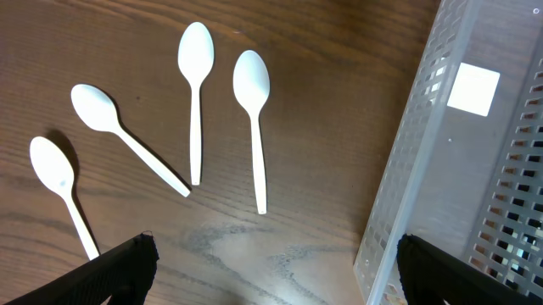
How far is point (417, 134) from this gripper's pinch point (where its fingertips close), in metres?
0.173

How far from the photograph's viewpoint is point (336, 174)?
284mm

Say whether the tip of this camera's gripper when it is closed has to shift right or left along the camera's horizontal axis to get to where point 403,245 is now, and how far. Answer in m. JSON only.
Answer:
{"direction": "right", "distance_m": 0.044}

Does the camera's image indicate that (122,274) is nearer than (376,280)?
Yes

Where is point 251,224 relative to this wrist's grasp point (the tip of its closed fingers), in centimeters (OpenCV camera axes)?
(-2.3, 4.2, 19.4)

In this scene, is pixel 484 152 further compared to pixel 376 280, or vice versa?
pixel 484 152

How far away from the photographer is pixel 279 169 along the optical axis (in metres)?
0.286

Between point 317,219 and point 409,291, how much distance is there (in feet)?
0.660

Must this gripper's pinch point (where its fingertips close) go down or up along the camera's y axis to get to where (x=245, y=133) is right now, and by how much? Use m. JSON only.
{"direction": "up", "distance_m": 0.054}

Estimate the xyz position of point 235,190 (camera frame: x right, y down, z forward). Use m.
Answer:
(-0.040, 0.039, 0.288)

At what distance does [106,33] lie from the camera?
0.287 m

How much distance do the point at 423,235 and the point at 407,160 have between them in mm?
112

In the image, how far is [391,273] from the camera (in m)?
0.284

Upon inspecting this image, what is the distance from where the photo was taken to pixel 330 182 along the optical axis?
28.5 cm

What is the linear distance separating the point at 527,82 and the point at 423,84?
12.2cm

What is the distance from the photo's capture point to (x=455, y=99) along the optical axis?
27.6 centimetres

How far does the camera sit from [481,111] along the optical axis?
27.6 cm

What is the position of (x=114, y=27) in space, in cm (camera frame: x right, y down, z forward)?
(-16.8, -13.2, 28.7)

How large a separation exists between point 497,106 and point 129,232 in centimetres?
40.4

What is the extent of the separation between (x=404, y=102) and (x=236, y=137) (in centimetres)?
17.6

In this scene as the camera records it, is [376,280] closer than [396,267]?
Yes

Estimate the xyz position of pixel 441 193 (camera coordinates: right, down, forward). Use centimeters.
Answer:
(17.1, 4.2, 28.0)

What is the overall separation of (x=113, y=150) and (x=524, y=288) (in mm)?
392

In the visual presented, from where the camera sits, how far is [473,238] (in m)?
0.275

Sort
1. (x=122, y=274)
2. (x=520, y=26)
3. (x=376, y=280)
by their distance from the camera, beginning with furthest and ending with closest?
(x=520, y=26), (x=376, y=280), (x=122, y=274)

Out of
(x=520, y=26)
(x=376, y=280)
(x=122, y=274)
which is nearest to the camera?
(x=122, y=274)

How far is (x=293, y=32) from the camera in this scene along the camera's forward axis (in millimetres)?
281
